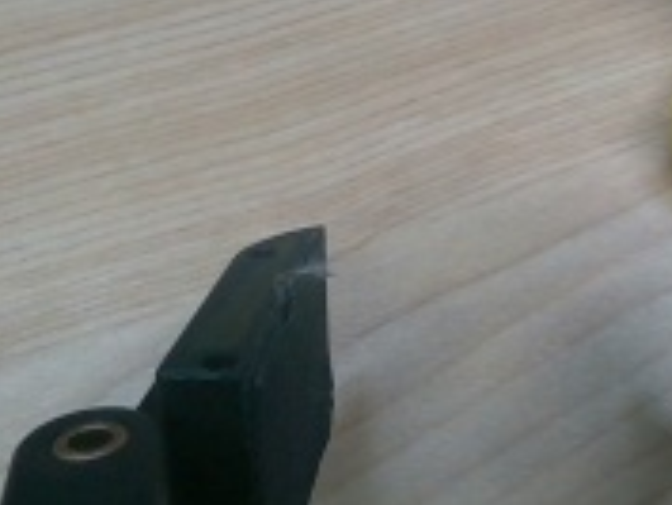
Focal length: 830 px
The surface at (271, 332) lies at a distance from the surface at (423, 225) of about 55 mm.
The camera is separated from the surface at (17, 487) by 65 mm.
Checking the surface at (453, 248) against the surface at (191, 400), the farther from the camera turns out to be the surface at (453, 248).
